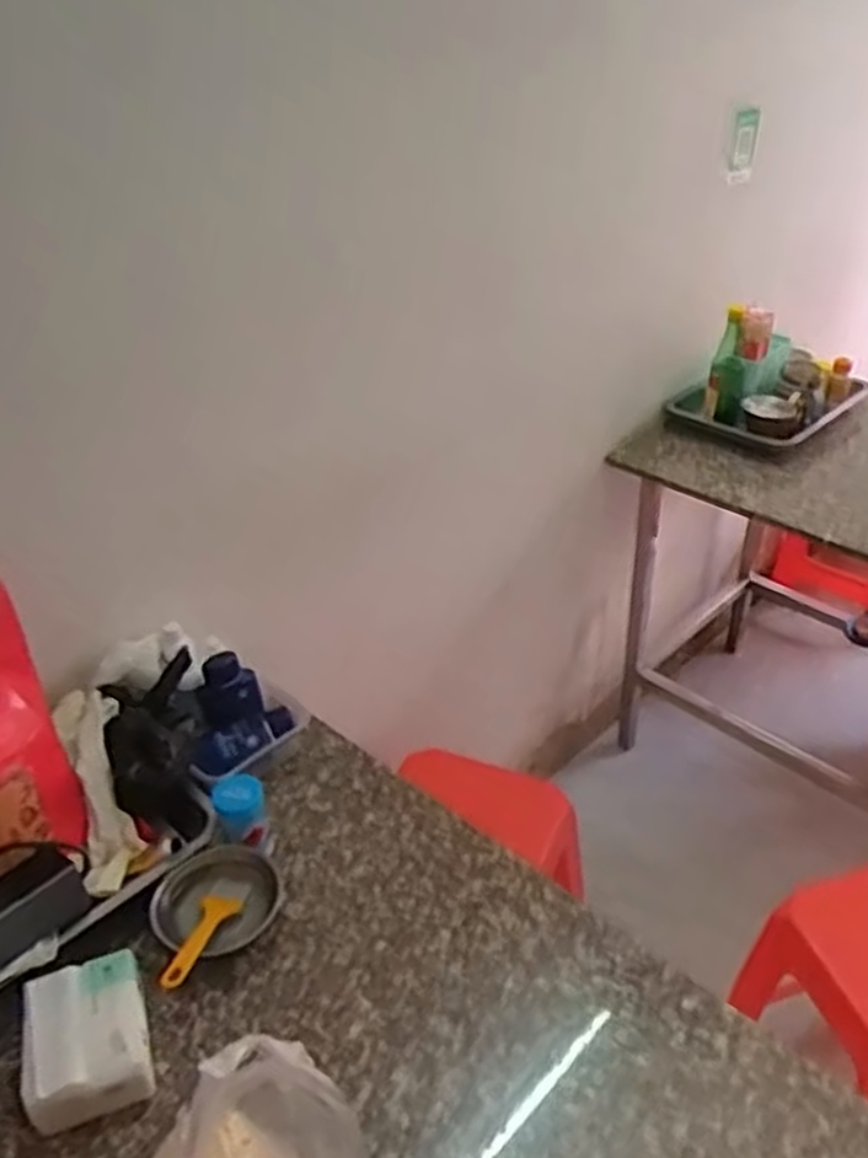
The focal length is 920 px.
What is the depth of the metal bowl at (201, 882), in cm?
87.9
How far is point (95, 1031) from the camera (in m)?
0.73
